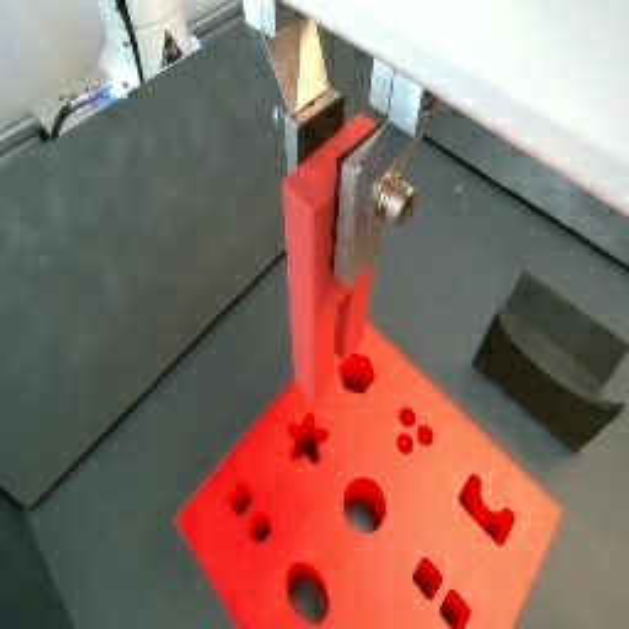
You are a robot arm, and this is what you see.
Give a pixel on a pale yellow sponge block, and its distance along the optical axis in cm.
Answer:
I don't see a pale yellow sponge block.
What's the distance between the point at (244, 57) and the point at (524, 416)? Roughly is fine.
Answer:
Roughly 43cm.
How far from the camera would you say the point at (620, 313) is? Roughly is fine.
Answer:
Depth: 47cm.
What depth would a depth sensor at the camera report for the big flat red block at (271, 480)? Roughly is fine.
Answer:
About 33cm from the camera.
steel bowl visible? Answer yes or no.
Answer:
no
